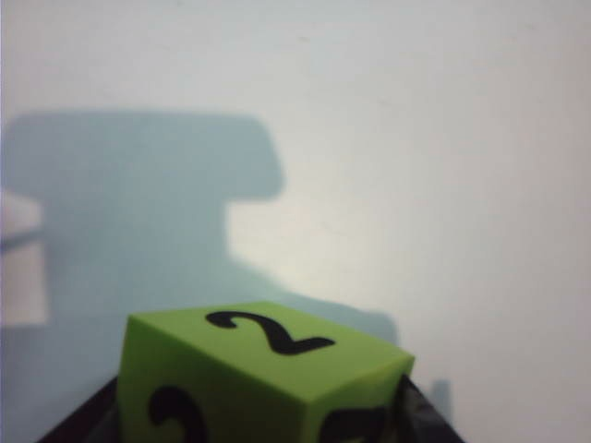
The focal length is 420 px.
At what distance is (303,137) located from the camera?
12.8 cm

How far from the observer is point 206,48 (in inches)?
4.85

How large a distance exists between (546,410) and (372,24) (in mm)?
141

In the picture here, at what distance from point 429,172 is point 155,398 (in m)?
0.101

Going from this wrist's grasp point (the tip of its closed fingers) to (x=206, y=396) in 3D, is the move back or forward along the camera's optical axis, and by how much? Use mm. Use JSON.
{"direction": "back", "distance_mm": 22}

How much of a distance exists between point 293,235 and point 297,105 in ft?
0.131

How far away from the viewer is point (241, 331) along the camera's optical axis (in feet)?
0.297

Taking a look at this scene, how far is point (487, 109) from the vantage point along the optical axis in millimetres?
137

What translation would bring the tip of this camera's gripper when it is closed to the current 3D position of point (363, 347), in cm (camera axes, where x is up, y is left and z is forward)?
(0.9, -2.3, 0.4)

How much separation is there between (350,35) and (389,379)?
99mm

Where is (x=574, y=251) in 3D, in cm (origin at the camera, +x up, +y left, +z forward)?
(-1.0, -9.2, 14.3)

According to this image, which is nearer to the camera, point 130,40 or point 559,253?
point 130,40

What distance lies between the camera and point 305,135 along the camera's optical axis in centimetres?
12.8

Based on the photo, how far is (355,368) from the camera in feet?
0.270

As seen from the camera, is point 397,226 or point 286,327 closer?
point 286,327

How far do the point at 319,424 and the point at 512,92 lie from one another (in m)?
0.122

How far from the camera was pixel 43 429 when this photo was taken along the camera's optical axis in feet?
0.395

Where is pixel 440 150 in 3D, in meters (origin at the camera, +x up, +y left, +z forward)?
(0.023, -0.044, 0.135)

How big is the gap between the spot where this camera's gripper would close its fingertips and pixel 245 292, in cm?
3.7

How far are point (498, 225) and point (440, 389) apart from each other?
5.7cm

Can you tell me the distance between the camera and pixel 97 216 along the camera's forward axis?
0.120m

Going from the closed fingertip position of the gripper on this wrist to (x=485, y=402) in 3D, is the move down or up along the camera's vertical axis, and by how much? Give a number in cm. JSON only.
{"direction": "down", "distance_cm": 2.2}

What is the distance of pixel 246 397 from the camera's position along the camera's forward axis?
0.226 feet

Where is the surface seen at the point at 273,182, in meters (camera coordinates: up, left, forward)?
(0.012, 0.009, 0.128)
